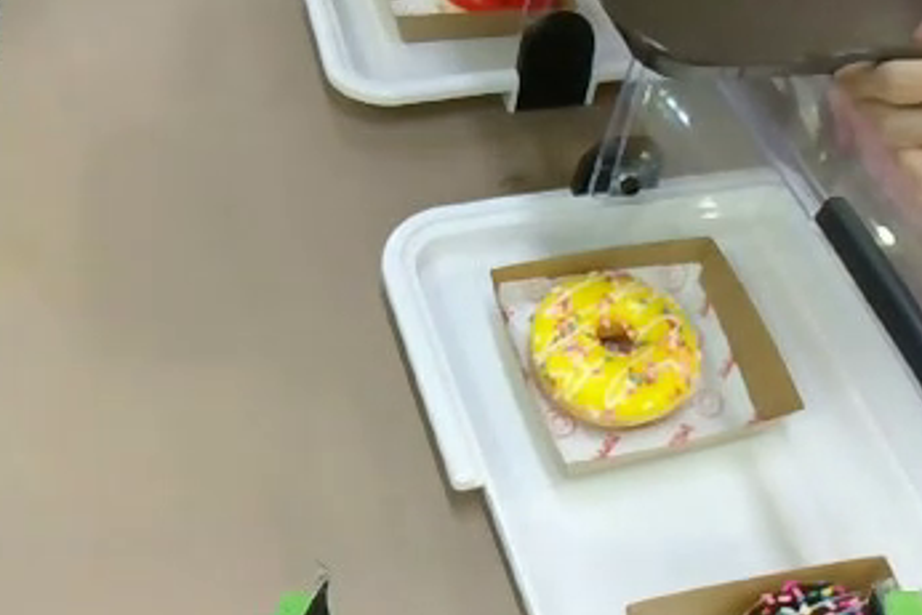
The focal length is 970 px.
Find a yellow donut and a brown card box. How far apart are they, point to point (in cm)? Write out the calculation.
Yellow donut: pixel (616, 352), depth ≈ 51.1 cm
Brown card box: pixel (766, 371), depth ≈ 53.1 cm
Offset in the image plane ≈ 8.5 cm
Depth offset = 53.1 - 51.1 = 2.0 cm
Total distance = √(offset in the image plane² + depth offset²) = √(8.5² + 2.0²) = 8.7 cm
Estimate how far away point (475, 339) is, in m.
0.53
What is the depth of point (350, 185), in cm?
59.6
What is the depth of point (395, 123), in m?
0.64
